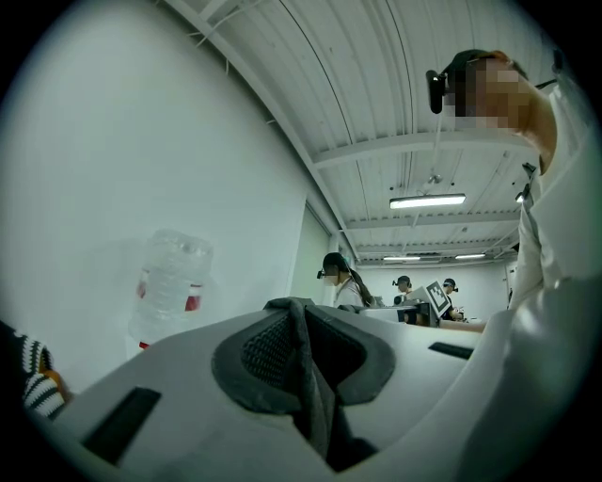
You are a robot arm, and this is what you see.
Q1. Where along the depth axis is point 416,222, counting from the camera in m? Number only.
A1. 2.48

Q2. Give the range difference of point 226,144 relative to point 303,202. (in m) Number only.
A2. -1.00

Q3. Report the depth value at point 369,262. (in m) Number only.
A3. 4.66

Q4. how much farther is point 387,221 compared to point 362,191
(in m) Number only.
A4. 0.57

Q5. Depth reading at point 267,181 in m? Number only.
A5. 1.25

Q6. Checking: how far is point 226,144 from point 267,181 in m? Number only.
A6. 0.48

